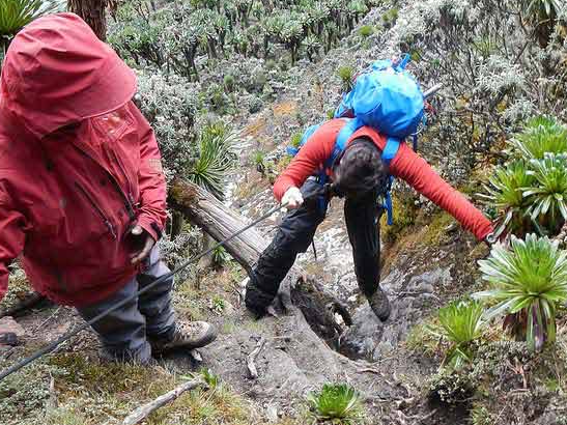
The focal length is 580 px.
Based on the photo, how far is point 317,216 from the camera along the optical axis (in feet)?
16.6

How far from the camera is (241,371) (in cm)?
492

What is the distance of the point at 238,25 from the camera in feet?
103

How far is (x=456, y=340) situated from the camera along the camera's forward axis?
4.00 metres

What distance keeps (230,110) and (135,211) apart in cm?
2062

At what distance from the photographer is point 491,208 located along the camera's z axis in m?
4.85

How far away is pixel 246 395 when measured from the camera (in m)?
4.44

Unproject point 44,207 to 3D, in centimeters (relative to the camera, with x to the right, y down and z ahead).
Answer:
(-120, -2, 297)

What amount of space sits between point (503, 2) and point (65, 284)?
6.09 metres

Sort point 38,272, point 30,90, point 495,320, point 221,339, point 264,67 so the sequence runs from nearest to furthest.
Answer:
point 30,90 < point 38,272 < point 495,320 < point 221,339 < point 264,67

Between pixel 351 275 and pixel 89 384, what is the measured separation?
5.06 meters

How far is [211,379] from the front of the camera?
3.95m

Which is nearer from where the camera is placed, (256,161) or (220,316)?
(220,316)

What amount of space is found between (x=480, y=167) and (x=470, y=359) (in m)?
2.82

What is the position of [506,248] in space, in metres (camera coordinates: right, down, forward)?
(1.46, 0.23, 3.77)

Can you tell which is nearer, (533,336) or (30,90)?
(30,90)

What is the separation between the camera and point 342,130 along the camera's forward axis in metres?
4.43

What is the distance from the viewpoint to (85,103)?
8.97ft

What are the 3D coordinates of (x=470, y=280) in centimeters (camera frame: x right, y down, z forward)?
(172, 62, 529)

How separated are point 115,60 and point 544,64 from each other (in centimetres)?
468

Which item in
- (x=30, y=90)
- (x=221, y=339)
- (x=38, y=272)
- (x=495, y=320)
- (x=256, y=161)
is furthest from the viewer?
(x=256, y=161)

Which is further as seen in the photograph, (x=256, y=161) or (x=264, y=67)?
(x=264, y=67)

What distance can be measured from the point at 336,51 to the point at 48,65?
23.0 metres
